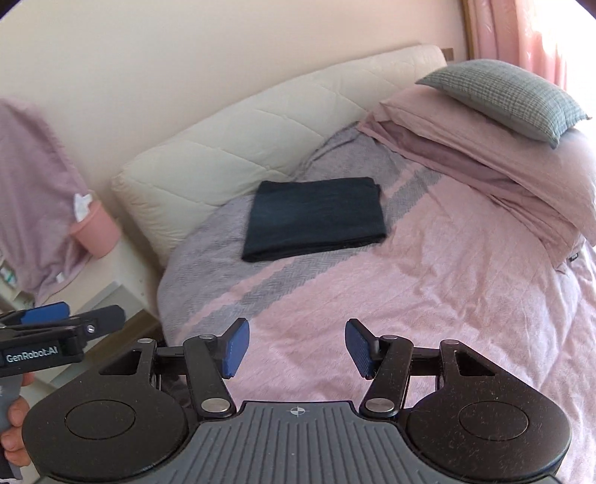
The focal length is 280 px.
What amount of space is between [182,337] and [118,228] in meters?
0.431

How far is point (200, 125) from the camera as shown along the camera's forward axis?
752mm

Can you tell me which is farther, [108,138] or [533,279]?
[108,138]

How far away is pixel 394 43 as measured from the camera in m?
1.021

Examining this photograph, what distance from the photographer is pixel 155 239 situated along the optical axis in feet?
2.677

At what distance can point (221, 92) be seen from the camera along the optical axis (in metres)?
0.813

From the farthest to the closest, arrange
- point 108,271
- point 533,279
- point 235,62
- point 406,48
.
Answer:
point 406,48 > point 235,62 > point 108,271 > point 533,279

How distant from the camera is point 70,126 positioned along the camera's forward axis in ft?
1.968

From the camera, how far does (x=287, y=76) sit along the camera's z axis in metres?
0.891

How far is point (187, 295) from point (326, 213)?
0.388 m

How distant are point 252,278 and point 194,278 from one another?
0.170 metres

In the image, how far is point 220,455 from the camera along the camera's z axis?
0.131 feet

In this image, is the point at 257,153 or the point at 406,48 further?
the point at 406,48

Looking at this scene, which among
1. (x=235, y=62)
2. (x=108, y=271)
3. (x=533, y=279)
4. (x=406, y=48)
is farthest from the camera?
(x=406, y=48)

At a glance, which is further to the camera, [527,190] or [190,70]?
[190,70]

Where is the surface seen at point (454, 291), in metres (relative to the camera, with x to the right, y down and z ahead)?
(0.297, 0.090, 0.469)

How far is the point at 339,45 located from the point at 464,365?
1187 mm

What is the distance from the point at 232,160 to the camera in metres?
0.772

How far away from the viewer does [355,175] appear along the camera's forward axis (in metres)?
0.761

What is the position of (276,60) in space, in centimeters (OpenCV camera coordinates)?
(-7.4, -64.4, 84.1)

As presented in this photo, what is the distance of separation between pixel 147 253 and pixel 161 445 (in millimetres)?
1055

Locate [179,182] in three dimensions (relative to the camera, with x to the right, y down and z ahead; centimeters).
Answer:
(-33.1, -17.1, 72.9)

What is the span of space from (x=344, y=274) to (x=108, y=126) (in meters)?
0.814
